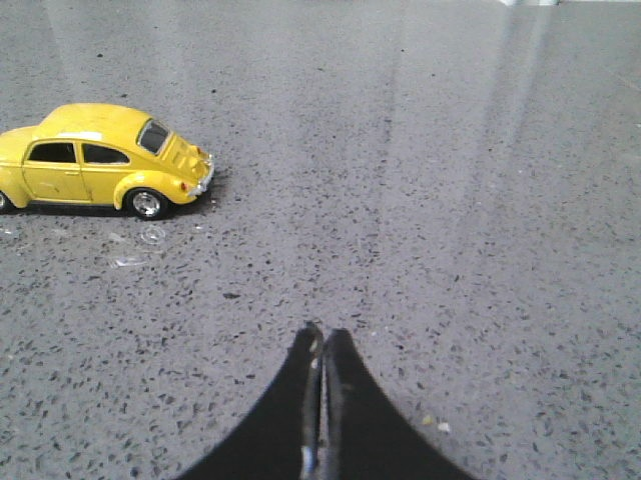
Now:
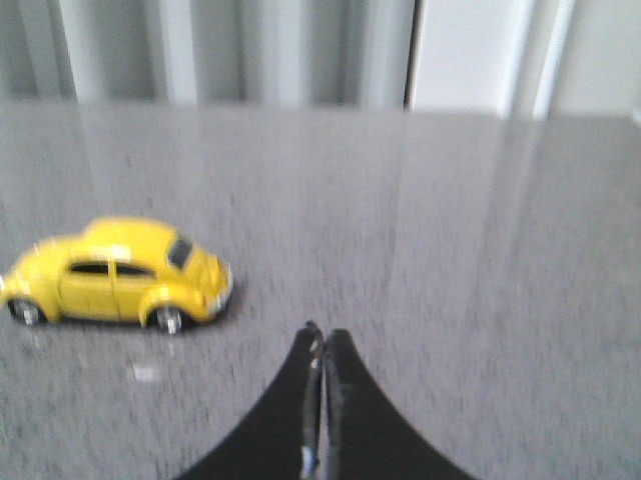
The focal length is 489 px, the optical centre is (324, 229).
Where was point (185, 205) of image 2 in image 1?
[163, 96]
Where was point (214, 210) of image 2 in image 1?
[195, 100]
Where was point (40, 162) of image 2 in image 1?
[4, 54]
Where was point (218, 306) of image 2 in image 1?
[199, 191]
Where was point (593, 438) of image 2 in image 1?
[595, 314]
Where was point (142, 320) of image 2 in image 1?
[118, 206]
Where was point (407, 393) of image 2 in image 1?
[401, 275]
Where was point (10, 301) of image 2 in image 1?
out of view
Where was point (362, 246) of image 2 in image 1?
[354, 134]
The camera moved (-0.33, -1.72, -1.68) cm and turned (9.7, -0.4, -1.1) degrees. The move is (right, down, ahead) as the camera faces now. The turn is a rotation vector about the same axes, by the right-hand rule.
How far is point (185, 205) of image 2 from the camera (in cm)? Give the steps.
In image 1: (163, 96)
Lens distortion: small
Without the rotation = (163, 96) rotated by (-9.7, 0.4, 1.1) degrees = (173, 179)
Disparity in y = 179 - 205 = -26 px
Pixels from centre = 179 - 229 = -50 px
Depth = (focal length * move down - pixels from centre * move ahead) / disparity = (489 * (-1.72) - (-50) * (-1.68)) / (-26) = (-841.08 - 84) / (-26) = -925.08 / (-26) = 35.6 cm
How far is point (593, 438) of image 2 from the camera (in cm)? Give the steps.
In image 1: (595, 314)
Lens distortion: small
Without the rotation = (595, 314) rotated by (-9.7, 0.4, 1.1) degrees = (610, 409)
Disparity in y = 409 - 438 = -29 px
Pixels from centre = 409 - 229 = 180 px
Depth = (focal length * move down - pixels from centre * move ahead) / disparity = (489 * (-1.72) - 180 * (-1.68)) / (-29) = (-841.08 - (-302.4)) / (-29) = -538.68 / (-29) = 18.6 cm
